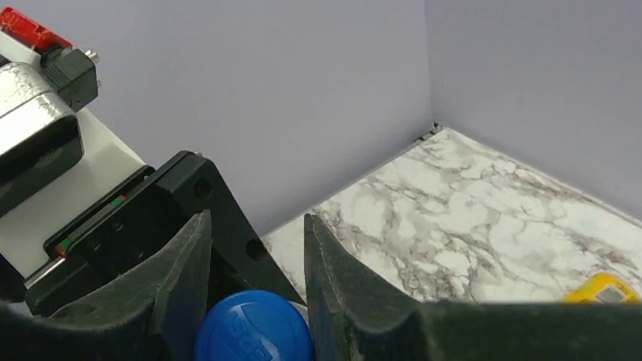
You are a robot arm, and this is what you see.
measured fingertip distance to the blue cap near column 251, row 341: 4.9cm
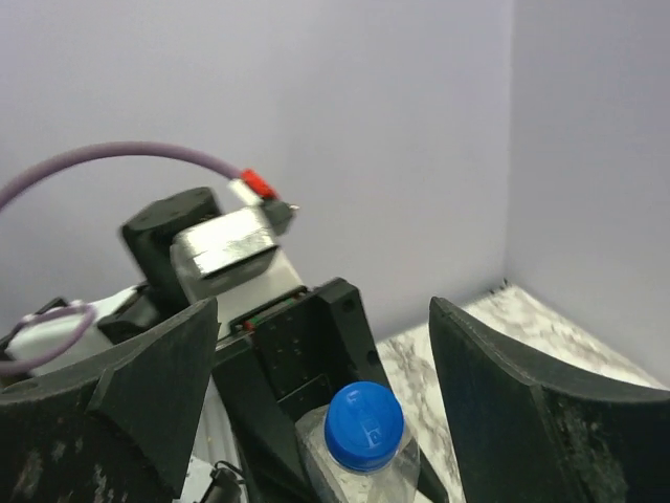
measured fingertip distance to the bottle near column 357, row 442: 5.1cm
